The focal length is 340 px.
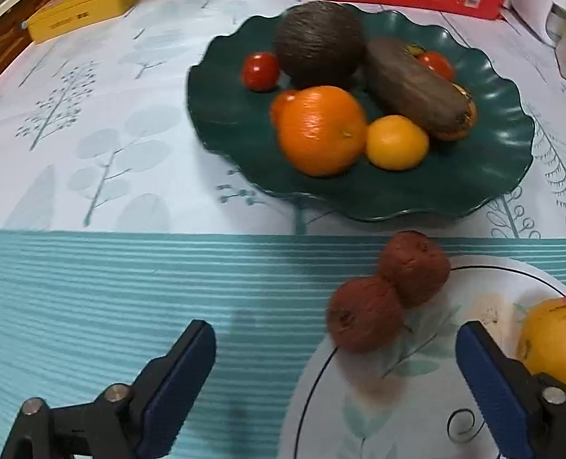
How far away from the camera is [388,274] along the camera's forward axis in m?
0.13

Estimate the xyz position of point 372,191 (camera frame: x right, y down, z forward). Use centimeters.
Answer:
(4.6, -2.0, 16.7)

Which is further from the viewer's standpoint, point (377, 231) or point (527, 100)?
point (527, 100)

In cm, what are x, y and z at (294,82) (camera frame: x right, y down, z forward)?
(0.5, -9.7, 20.7)

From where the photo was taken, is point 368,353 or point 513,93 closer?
point 368,353

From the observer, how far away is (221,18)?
30.9cm

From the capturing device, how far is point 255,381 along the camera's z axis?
13.2 cm

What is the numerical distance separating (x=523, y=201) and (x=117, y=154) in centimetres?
27.0

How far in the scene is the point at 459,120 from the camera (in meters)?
0.14

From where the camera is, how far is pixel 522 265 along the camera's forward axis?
0.498ft

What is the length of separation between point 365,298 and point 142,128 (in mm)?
189

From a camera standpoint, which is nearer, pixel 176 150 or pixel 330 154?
pixel 330 154

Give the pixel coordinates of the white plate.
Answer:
[312,410]

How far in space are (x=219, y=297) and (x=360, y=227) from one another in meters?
0.08

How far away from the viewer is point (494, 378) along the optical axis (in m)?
0.07

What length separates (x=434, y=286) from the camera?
129 mm

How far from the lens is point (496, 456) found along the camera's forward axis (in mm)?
103

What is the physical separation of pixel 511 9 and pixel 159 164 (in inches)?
23.62
